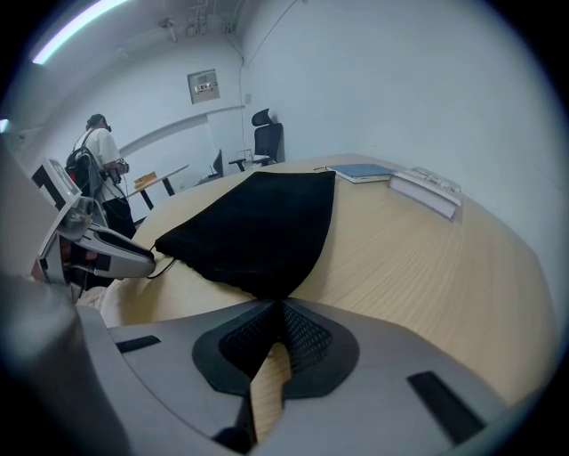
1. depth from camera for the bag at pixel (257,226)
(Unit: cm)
18 cm
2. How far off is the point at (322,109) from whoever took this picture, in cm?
73 cm
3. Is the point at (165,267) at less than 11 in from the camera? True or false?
True
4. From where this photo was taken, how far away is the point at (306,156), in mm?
1128 mm
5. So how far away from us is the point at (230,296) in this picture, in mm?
120 mm
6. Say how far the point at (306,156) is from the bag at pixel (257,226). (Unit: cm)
120 cm
